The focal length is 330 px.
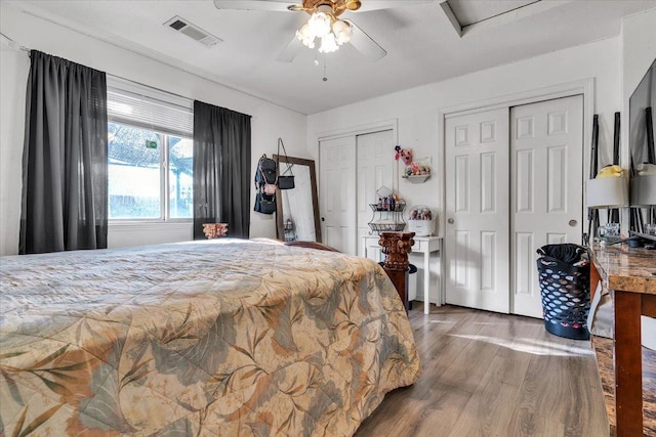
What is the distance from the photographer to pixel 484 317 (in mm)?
3049

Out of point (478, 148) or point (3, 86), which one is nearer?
point (3, 86)

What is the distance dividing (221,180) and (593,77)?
3367 millimetres

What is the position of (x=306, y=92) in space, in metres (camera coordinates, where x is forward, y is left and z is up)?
(3.75, 0.24, 1.41)

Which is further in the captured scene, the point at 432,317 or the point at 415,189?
the point at 415,189

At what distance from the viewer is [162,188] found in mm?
3082

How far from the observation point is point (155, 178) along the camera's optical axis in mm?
3043

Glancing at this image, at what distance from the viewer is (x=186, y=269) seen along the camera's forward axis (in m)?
1.24

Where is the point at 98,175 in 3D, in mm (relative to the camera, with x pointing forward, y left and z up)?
(2559, 1753, 329)

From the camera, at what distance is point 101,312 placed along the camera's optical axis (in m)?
0.72

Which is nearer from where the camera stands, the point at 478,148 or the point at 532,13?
the point at 532,13

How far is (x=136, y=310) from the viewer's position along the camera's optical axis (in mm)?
756

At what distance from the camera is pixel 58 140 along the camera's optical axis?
2.31 m

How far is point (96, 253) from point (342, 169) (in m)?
2.96

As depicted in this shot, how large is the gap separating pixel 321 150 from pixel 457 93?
1.82m

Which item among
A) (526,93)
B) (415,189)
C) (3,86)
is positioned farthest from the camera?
(415,189)

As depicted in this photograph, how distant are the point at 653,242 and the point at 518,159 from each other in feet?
5.22

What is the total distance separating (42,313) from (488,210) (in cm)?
331

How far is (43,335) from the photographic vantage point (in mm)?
613

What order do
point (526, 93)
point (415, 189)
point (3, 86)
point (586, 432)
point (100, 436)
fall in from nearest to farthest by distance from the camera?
point (100, 436) → point (586, 432) → point (3, 86) → point (526, 93) → point (415, 189)

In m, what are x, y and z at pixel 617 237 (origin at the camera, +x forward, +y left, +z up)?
(1.90, -1.65, -0.11)

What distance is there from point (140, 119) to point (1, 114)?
0.89 meters

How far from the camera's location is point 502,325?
282 cm
